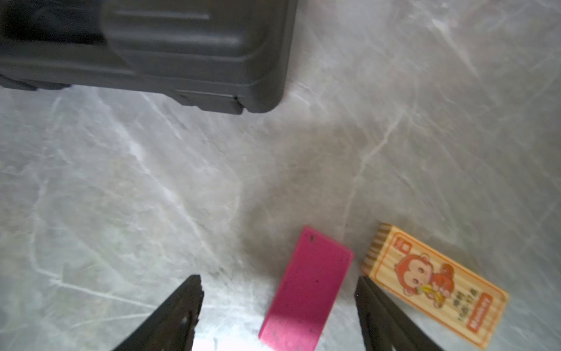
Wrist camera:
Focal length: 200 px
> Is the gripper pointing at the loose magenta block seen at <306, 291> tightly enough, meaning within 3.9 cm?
Yes.
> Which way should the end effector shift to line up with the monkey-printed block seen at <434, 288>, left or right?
Right.
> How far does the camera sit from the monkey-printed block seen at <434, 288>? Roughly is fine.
10 cm.
